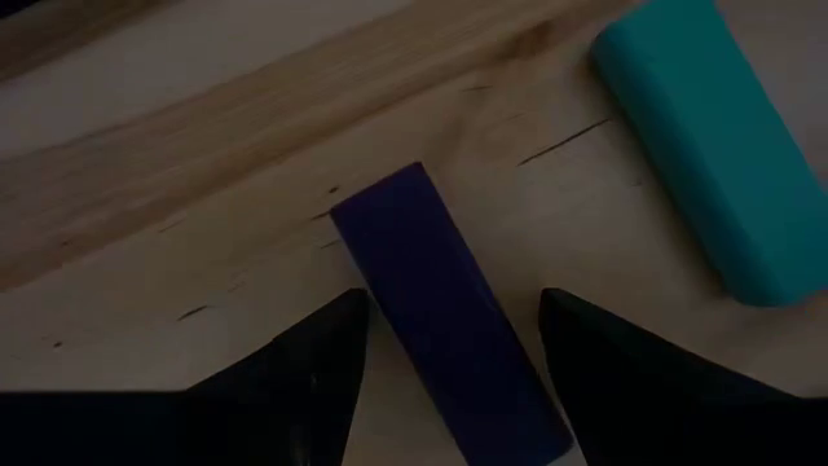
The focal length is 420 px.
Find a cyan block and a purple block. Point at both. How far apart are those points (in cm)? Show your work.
Cyan block: at (712, 143), depth ≈ 9.3 cm
Purple block: at (414, 233), depth ≈ 9.2 cm
Difference in the image plane ≈ 6.9 cm
Depth difference = 9.3 − 9.2 = 0.1 cm
Total distance = √(difference in the image plane² + depth difference²) = √(6.9² + 0.1²) = 6.9 cm
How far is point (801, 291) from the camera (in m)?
0.092
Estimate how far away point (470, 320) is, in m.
0.092
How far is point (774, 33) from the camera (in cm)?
10.4
